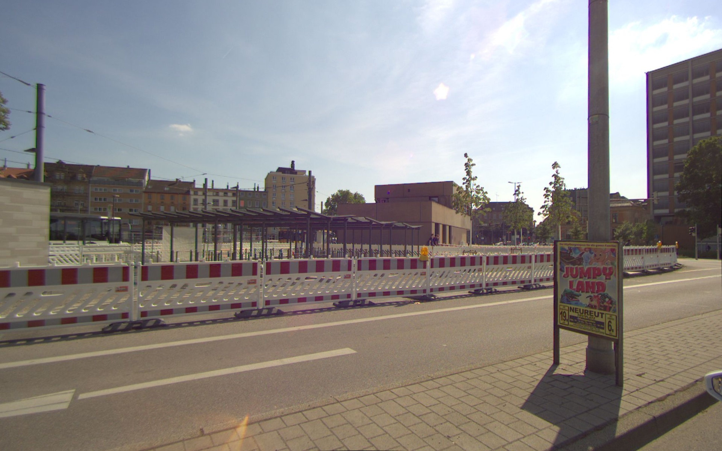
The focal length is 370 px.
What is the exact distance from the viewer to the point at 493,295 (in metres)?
9.36

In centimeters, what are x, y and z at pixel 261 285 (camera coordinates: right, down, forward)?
(-292, 158, 1060)

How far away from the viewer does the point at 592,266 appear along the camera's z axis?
353 cm

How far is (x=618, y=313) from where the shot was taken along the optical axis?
22.5 ft

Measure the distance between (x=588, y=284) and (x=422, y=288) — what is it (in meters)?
6.14

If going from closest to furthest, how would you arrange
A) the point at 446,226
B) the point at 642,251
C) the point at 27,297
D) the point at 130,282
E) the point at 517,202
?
the point at 27,297
the point at 130,282
the point at 642,251
the point at 517,202
the point at 446,226

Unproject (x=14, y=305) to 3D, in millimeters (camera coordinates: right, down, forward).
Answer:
(-7947, 1688, 8430)

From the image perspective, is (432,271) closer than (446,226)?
Yes

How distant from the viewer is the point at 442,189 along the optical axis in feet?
131

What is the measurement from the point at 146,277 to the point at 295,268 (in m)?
2.73

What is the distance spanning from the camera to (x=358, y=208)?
111 feet

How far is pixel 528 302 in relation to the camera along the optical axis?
325 inches

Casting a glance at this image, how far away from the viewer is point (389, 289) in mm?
9152

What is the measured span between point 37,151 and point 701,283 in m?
23.5

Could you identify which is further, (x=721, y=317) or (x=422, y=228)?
(x=422, y=228)

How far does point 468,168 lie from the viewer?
19.7m

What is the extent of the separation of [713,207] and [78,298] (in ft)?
234

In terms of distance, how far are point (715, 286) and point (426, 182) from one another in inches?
1218

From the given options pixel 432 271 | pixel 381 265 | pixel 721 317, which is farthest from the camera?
pixel 432 271

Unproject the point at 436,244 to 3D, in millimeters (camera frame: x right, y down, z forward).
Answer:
(5496, 1180, 27947)

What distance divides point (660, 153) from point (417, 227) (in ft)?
256

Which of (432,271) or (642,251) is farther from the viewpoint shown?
(642,251)

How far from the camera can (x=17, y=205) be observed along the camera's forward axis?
31.4 feet
